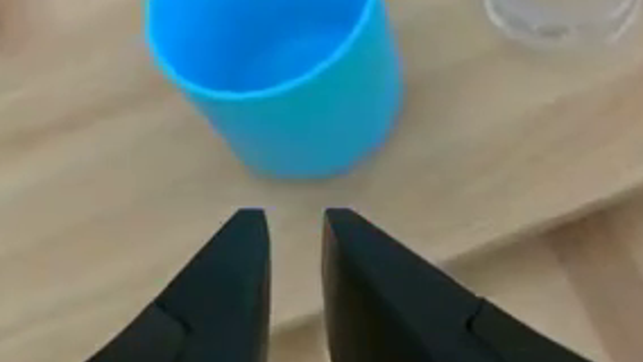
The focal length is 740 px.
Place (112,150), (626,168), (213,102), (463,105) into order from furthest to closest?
(112,150)
(463,105)
(626,168)
(213,102)

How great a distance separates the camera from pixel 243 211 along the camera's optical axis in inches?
4.19

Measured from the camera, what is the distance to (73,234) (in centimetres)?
34.4

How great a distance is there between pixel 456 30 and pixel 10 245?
0.236 metres

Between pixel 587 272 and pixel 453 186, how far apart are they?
0.071 metres

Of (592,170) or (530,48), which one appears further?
(530,48)

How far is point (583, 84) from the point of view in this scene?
1.044 feet

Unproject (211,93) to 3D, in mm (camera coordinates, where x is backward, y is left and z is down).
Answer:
(-247, 38, -30)

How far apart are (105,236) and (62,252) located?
0.90 inches

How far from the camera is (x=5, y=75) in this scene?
0.392 metres

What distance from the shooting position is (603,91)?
1.035ft

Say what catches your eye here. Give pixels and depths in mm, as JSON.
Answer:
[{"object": "blue mug", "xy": [275, 39], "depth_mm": 337}]

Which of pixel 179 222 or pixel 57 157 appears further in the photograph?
pixel 57 157

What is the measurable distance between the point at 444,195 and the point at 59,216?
0.595 feet

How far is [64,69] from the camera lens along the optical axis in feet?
1.257

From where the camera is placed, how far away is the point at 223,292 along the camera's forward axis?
7.8 centimetres

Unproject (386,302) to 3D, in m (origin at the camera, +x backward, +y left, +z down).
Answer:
(-0.080, -0.006, 0.013)

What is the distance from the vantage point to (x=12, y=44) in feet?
1.508
